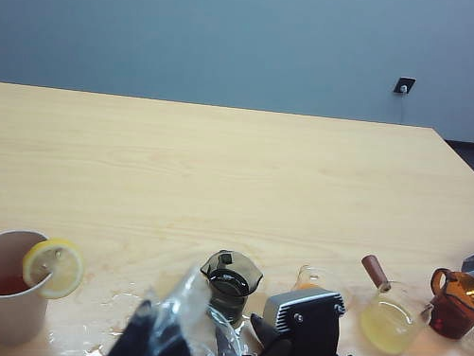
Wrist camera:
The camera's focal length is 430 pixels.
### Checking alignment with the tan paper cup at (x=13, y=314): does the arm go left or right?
left

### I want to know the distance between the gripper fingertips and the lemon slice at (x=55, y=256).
317 mm

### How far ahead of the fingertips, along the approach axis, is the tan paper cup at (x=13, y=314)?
192 mm

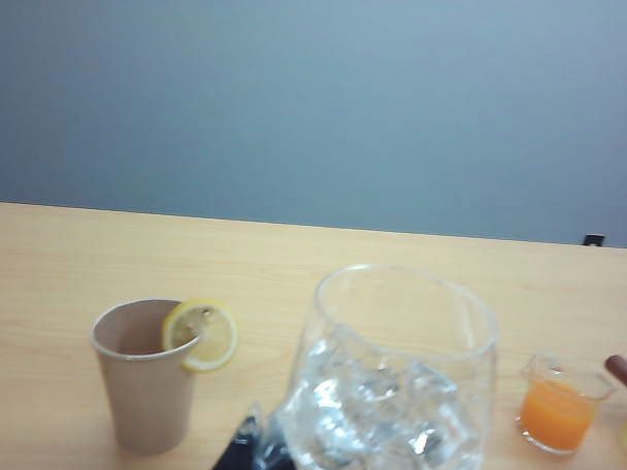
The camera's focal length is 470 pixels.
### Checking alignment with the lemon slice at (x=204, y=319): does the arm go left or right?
left

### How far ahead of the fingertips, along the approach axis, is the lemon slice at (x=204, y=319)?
191 mm

